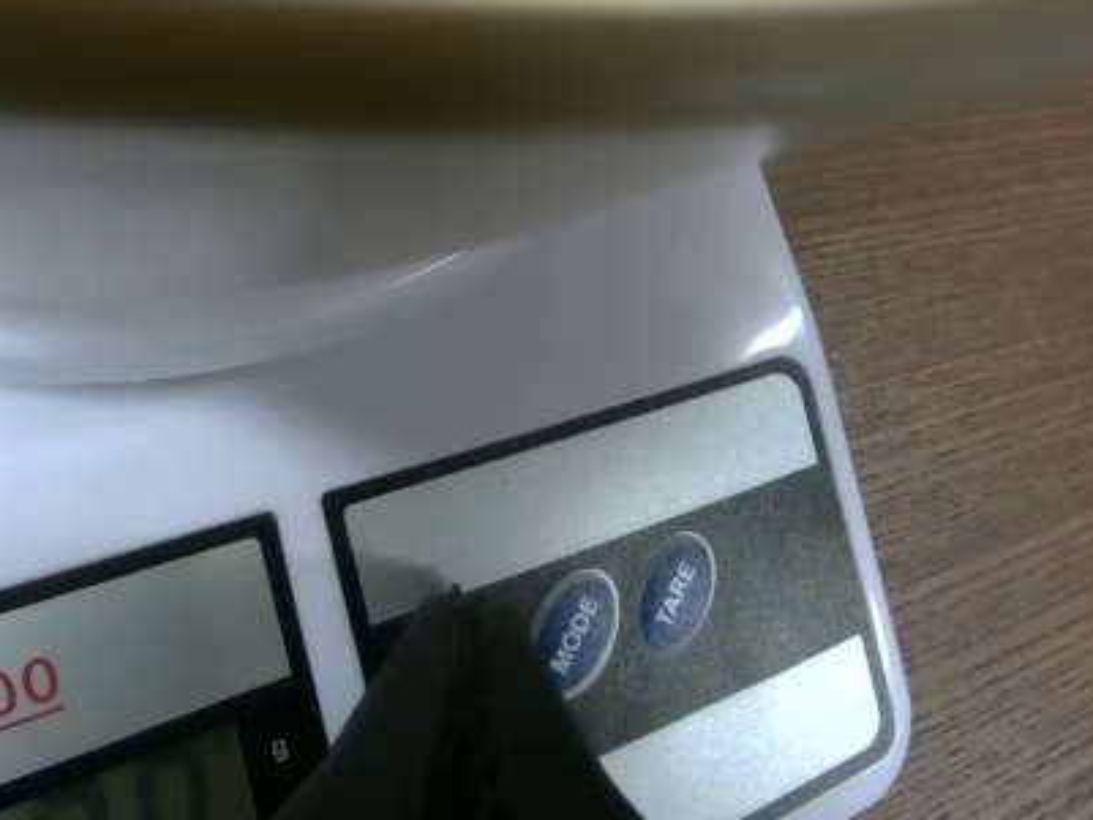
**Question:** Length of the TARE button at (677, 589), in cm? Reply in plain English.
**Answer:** The maximum extent of the TARE button at (677, 589) is roughly 1.5cm.

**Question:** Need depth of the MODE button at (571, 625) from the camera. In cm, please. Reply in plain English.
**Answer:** The z-distance from the camera to the MODE button at (571, 625) is 10.3cm.

